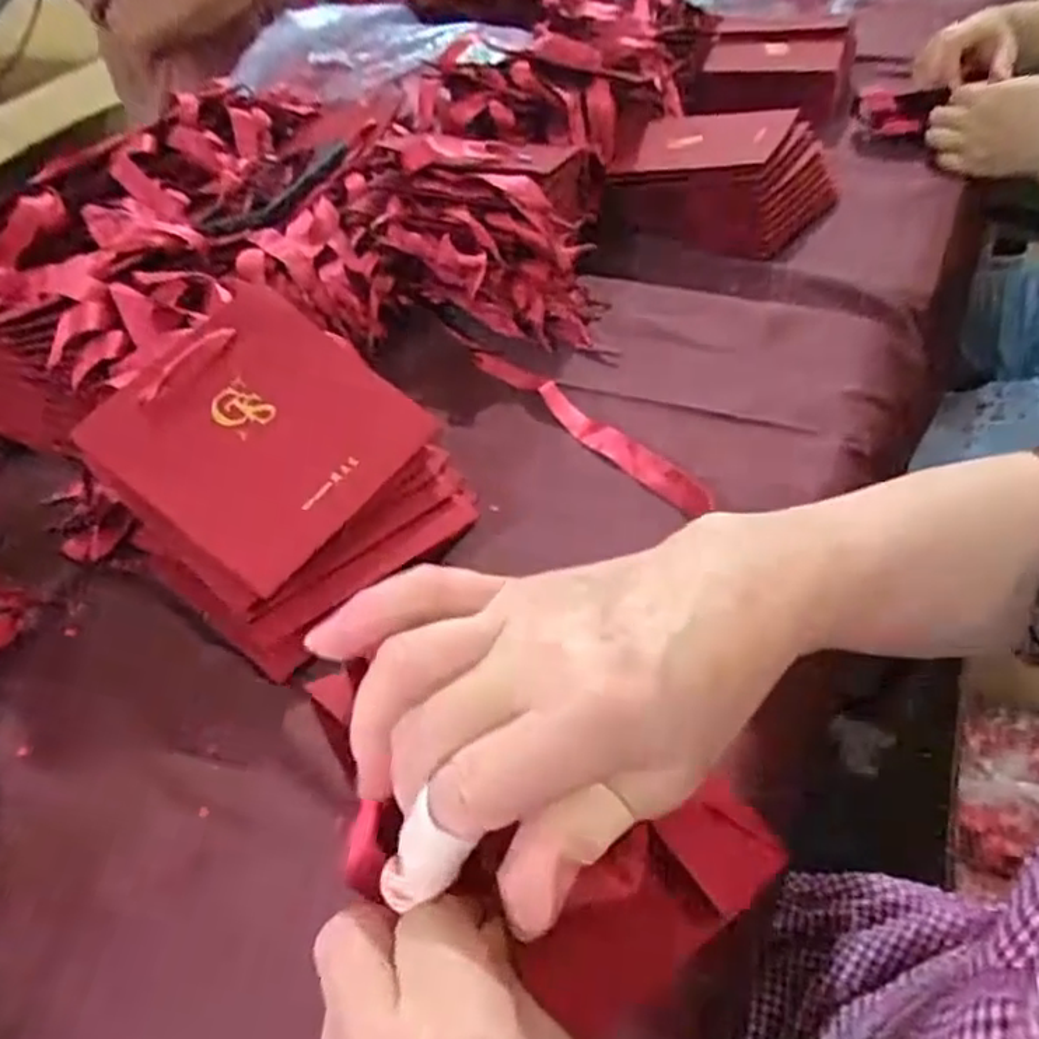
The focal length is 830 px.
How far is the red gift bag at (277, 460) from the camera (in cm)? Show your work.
Edges: (164, 523), (344, 343)
Physical size ≈ 14.1 cm
Apparent size = √((344 - 164)² + (523 - 343)²) = 255 px
Distance = focal length × physical size / apparent size = 830 × 14.1 / 255 = 45.9 cm
